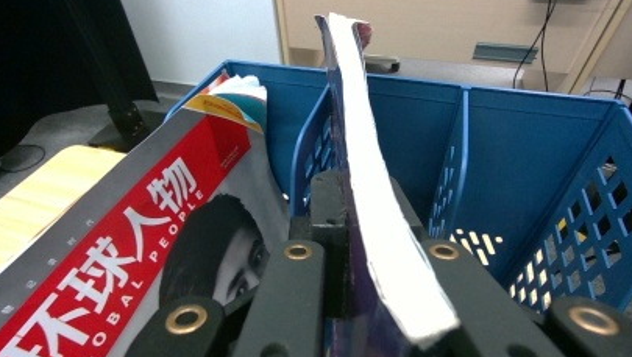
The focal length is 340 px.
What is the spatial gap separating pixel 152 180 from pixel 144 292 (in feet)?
0.204

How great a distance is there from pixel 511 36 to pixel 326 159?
1.317 meters

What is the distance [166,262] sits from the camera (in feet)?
0.662

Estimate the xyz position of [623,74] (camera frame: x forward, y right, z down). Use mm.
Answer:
(1192, 1104, -376)

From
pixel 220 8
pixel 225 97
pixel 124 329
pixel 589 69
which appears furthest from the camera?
pixel 220 8

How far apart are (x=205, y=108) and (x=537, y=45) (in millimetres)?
1391

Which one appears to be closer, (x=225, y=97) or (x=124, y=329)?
(x=124, y=329)

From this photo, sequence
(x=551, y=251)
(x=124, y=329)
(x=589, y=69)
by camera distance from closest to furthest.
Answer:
(x=124, y=329) < (x=551, y=251) < (x=589, y=69)

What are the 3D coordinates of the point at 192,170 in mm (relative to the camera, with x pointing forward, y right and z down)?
(217, -79, -5)

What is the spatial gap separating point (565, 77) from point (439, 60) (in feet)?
1.533

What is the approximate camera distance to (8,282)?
136 millimetres

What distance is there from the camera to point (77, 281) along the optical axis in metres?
0.158

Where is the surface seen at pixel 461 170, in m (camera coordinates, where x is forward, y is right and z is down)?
(0.157, 0.068, -0.004)

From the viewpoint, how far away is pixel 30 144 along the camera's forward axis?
1.643 m

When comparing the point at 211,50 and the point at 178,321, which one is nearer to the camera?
the point at 178,321

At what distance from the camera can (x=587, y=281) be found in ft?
0.606

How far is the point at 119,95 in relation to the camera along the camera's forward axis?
1.504 meters

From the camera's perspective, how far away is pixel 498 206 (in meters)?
0.261

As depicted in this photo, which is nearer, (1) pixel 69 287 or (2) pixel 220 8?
(1) pixel 69 287

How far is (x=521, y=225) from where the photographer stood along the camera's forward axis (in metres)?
0.266

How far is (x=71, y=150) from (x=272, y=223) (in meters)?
0.528

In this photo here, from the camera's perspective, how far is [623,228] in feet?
0.542

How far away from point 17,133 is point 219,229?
6.009ft
